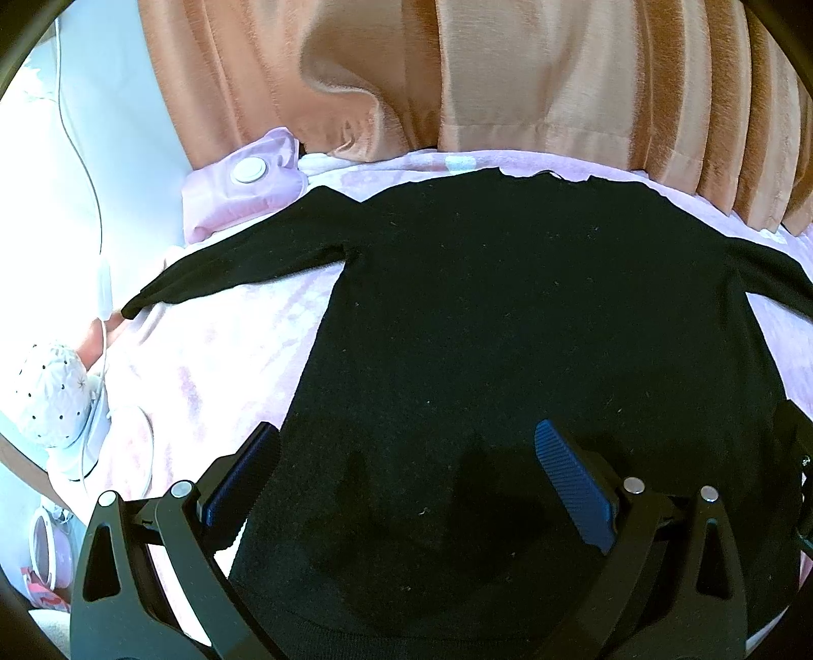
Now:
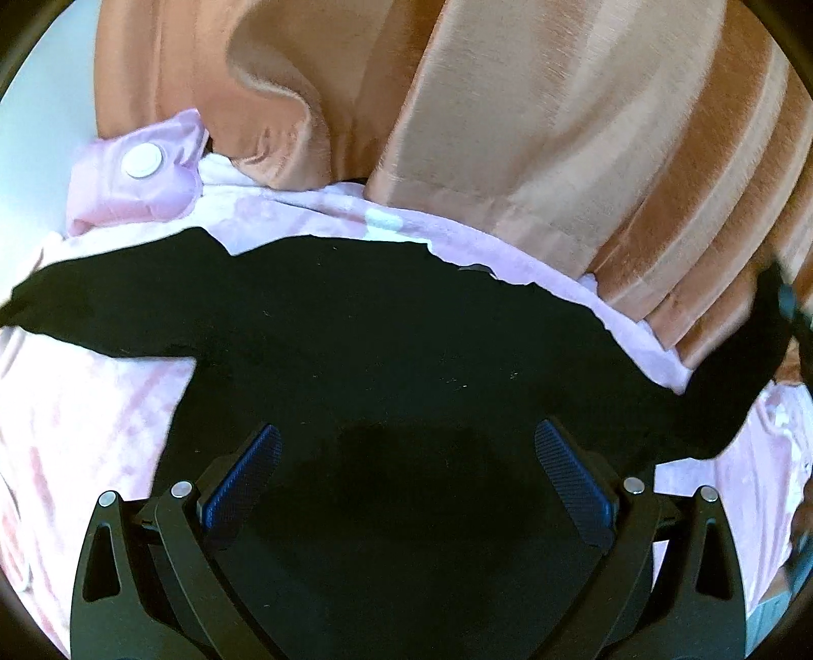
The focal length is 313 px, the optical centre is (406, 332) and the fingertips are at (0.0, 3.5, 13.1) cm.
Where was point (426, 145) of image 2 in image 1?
[470, 97]
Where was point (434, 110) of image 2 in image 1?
[464, 69]
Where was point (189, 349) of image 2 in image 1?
[339, 251]
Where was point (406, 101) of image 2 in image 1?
[443, 70]
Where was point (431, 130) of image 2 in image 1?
[468, 85]
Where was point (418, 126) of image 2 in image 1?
[458, 84]
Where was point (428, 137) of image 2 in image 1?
[469, 90]
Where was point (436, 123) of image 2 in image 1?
[469, 78]
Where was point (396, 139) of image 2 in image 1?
[446, 98]
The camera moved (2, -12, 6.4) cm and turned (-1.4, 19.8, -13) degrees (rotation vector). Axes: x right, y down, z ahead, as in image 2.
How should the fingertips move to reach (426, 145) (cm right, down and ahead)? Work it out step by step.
In image 1: (470, 97)
Lens distortion: too large to triangulate
Estimated depth ≈ 27.6 cm
Right of the camera ≈ 2.0 cm
Down from the camera ≈ -18.9 cm
Offset = (right, down, depth) − fingertips = (2.0, -18.9, 27.6) − (0.0, 3.5, 13.1) = (2.0, -22.4, 14.5) cm
Between the fingers? no
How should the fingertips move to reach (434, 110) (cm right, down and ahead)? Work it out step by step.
In image 1: (464, 69)
Lens distortion: too large to triangulate
Estimated depth ≈ 23.9 cm
Right of the camera ≈ 2.7 cm
Down from the camera ≈ -20.9 cm
Offset = (right, down, depth) − fingertips = (2.7, -20.9, 23.9) − (0.0, 3.5, 13.1) = (2.7, -24.4, 10.8) cm
Between the fingers? no
